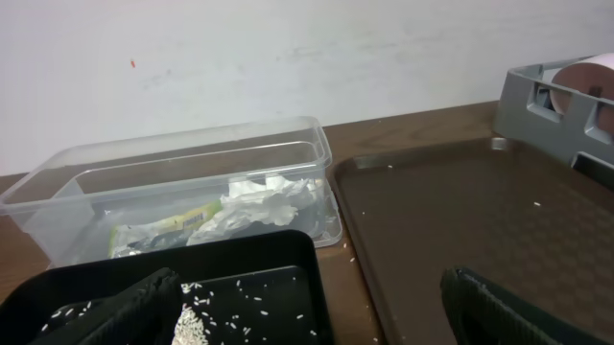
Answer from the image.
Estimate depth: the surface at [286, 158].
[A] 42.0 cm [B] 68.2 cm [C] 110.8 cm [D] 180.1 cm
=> A
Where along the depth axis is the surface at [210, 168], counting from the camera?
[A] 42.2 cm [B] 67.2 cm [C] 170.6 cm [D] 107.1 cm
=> A
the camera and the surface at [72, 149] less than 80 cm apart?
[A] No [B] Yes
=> B
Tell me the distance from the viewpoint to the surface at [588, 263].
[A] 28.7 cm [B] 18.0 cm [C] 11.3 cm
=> A
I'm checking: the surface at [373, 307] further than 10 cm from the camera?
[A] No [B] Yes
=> B
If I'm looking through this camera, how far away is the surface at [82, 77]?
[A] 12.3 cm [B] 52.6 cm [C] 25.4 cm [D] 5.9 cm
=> B
